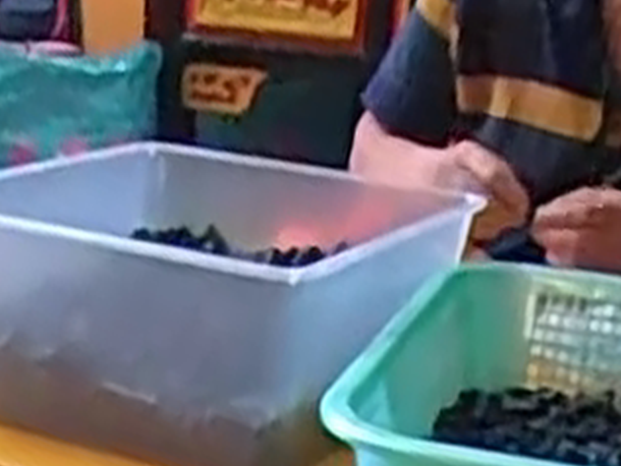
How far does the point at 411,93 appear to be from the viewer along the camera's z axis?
152.6 centimetres

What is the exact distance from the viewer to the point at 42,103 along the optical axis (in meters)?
1.867

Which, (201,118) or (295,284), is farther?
(201,118)

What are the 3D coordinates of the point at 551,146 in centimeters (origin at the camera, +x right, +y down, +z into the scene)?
(23.7, -8.5, 145.6)

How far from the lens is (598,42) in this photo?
4.674ft

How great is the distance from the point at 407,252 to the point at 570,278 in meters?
0.176

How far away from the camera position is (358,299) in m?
0.896

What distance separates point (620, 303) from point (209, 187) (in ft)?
1.092

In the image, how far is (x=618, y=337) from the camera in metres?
1.045

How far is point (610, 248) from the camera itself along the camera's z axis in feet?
4.467

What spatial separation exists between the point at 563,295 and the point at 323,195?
0.731ft

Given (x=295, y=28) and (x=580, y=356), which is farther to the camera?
(x=295, y=28)

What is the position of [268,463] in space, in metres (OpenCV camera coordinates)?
(-0.025, 0.136, 0.878)

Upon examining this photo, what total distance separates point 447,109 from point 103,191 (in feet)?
1.674

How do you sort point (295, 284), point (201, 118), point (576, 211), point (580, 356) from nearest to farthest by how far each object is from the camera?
point (295, 284)
point (580, 356)
point (576, 211)
point (201, 118)

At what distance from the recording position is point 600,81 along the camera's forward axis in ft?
4.856

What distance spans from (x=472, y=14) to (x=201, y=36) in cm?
61.6

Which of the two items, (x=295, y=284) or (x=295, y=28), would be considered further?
(x=295, y=28)

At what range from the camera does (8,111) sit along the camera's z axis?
6.268 ft

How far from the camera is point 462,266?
1.013 m

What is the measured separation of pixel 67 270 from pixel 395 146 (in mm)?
651

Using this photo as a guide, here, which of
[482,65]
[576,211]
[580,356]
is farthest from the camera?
[482,65]

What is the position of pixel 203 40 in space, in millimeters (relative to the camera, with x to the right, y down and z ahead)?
(-138, -249, 1932)
